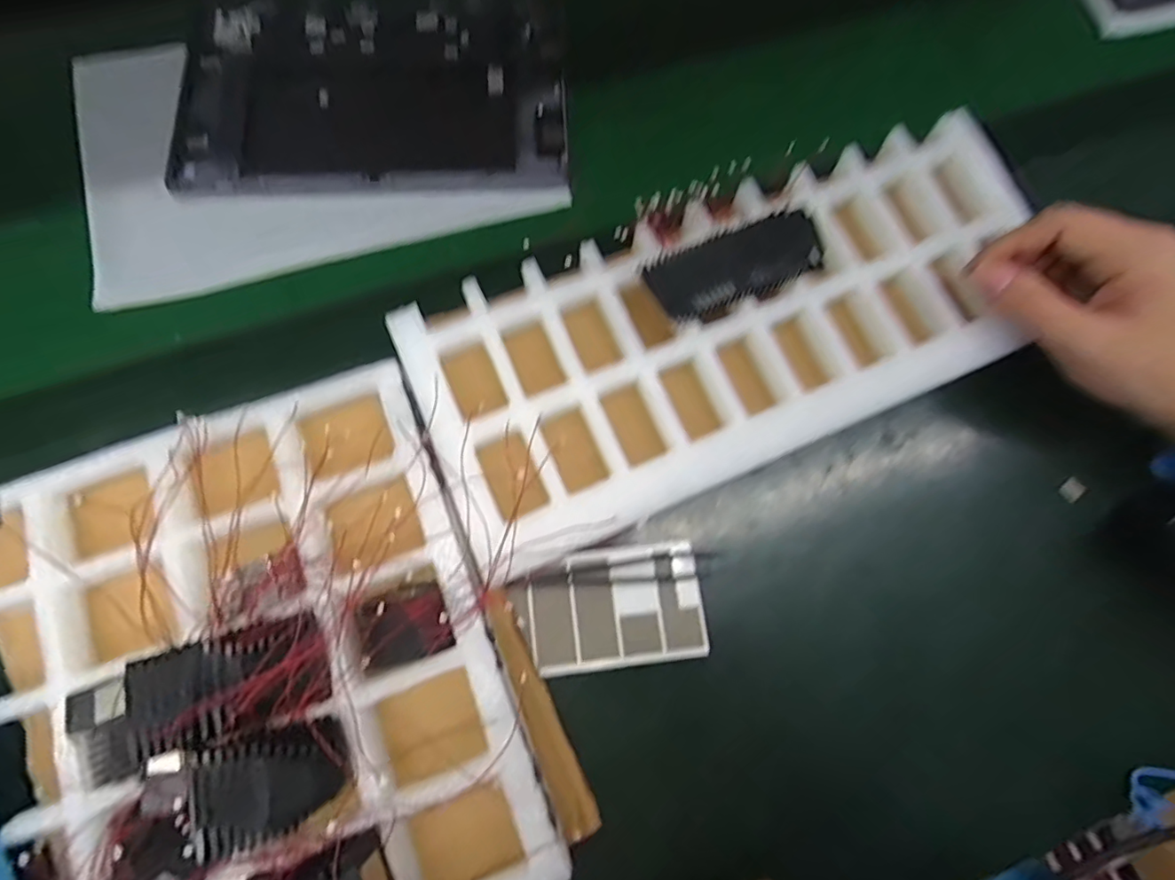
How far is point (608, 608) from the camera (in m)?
0.289
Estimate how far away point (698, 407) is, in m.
0.294
